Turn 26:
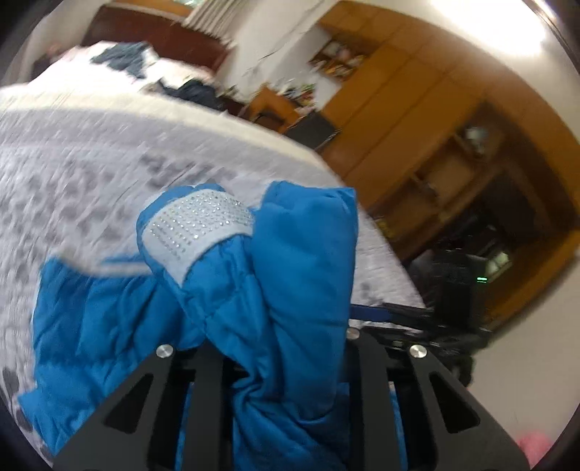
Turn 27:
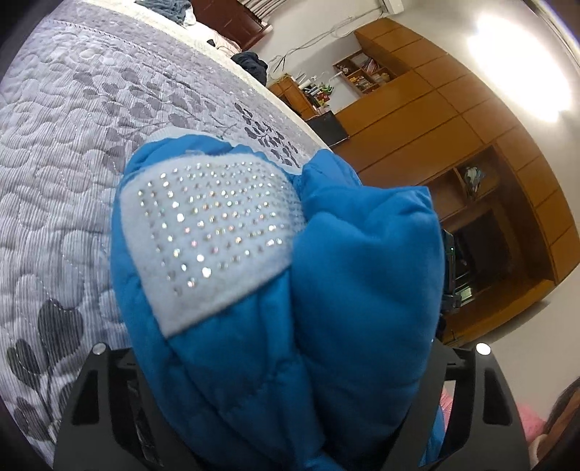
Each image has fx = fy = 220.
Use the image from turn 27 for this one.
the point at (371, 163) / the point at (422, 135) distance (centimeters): 56
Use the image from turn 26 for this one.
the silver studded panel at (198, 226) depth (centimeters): 9
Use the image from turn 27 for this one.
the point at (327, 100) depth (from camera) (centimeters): 281
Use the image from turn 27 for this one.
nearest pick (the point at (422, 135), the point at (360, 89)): point at (422, 135)
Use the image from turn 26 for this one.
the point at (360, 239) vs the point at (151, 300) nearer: point at (151, 300)
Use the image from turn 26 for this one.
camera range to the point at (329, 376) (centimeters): 7
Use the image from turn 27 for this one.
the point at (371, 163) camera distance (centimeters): 181
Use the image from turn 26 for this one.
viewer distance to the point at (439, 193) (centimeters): 154
